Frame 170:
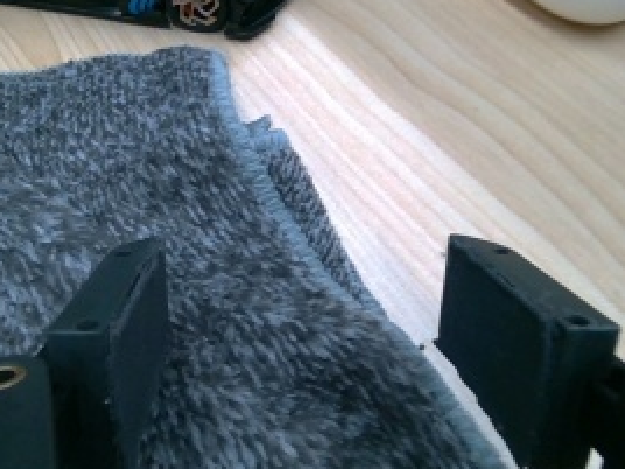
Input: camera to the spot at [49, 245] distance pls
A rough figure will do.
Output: 9 cm
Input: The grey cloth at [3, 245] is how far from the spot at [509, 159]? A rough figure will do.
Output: 16 cm
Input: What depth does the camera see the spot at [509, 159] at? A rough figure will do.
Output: 18 cm
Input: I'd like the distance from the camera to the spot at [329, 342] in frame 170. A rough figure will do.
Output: 9 cm
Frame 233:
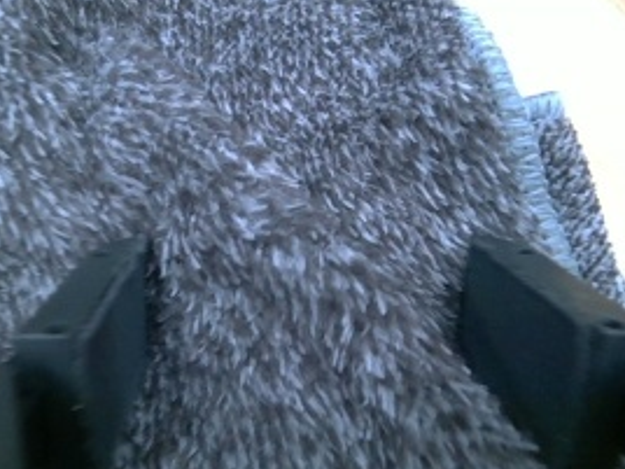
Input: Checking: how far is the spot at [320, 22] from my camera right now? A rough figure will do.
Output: 12 cm
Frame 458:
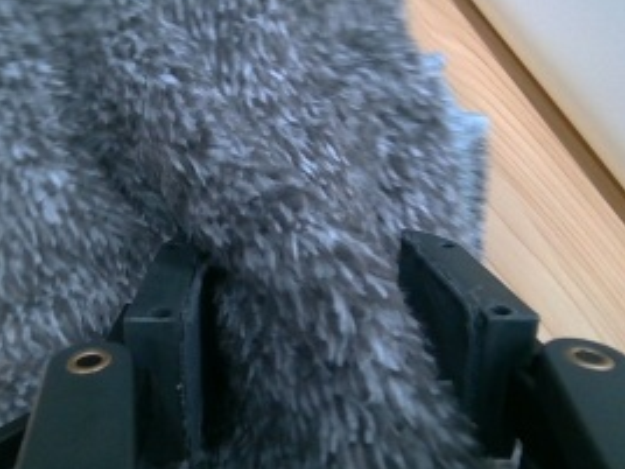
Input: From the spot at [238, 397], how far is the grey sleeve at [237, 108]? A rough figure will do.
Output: 5 cm
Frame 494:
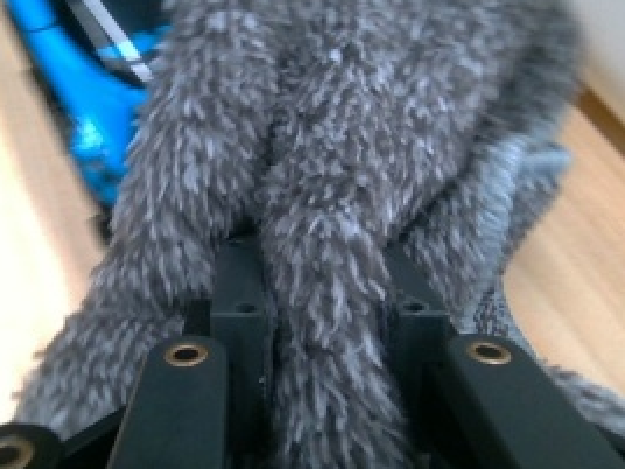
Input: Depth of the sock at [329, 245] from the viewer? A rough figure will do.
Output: 8 cm
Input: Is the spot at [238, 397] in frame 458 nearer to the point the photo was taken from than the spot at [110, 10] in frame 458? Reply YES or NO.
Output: YES
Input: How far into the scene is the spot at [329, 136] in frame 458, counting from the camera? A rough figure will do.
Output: 10 cm
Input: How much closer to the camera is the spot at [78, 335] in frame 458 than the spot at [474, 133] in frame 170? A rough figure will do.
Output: 10 cm
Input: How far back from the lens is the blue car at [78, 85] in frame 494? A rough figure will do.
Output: 11 cm
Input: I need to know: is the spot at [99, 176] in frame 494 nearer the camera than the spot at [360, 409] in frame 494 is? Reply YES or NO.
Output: NO
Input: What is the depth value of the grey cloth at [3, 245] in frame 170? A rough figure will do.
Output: 10 cm
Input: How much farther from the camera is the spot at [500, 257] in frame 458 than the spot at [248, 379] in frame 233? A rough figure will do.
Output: 8 cm
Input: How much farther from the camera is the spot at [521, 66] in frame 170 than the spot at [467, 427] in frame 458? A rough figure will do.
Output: 13 cm
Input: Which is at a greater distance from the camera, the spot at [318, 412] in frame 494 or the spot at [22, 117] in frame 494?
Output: the spot at [22, 117] in frame 494
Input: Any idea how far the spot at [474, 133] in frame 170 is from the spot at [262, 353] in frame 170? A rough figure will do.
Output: 13 cm
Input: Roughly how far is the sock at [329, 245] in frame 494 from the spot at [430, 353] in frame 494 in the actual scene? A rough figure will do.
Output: 2 cm
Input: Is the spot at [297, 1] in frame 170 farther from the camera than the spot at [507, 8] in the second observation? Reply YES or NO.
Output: YES
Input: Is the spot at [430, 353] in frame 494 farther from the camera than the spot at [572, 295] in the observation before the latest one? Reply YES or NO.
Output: NO
